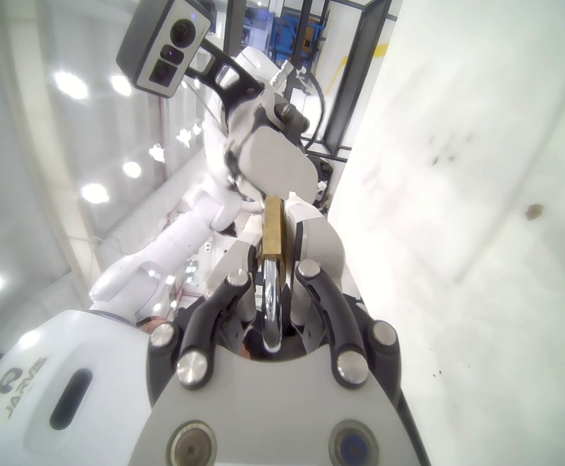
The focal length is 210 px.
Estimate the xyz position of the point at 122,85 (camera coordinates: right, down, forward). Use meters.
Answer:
(-2.761, -2.407, 3.509)

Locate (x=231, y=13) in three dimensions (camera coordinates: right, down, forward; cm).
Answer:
(-22.5, -97.2, 92.4)

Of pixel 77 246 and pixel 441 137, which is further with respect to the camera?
pixel 77 246

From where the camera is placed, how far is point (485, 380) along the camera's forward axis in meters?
0.163

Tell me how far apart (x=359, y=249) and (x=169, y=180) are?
5770 mm

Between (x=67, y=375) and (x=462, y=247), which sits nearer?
(x=462, y=247)

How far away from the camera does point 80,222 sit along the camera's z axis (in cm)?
318.3

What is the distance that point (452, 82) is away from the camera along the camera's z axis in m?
0.247

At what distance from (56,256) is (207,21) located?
4.721 metres

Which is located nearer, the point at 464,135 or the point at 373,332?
the point at 373,332

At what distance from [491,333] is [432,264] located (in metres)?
0.089

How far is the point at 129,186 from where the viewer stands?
4.249 metres

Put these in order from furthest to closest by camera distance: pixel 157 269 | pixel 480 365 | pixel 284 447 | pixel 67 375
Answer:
1. pixel 157 269
2. pixel 67 375
3. pixel 480 365
4. pixel 284 447

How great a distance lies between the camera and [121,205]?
13.661 feet

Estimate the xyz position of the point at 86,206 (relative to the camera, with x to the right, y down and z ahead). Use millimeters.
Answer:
(-3276, -272, 3427)

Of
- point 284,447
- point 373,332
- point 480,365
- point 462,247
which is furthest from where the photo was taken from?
point 462,247

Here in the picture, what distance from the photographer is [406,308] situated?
0.896 feet

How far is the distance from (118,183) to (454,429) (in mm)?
5093

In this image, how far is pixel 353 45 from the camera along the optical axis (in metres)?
1.164

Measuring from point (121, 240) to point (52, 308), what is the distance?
1.507m

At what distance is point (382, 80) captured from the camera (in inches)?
16.91

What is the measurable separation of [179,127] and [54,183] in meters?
3.032

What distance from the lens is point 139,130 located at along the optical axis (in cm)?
415.4
